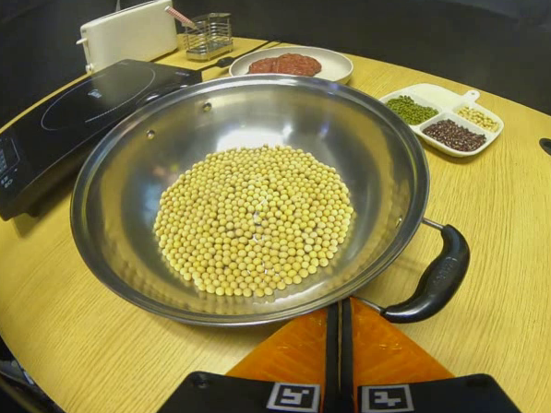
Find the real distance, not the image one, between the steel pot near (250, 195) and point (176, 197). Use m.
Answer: 0.069 meters.
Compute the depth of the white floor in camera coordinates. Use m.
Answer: Not visible.
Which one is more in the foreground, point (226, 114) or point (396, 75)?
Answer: Point (226, 114).
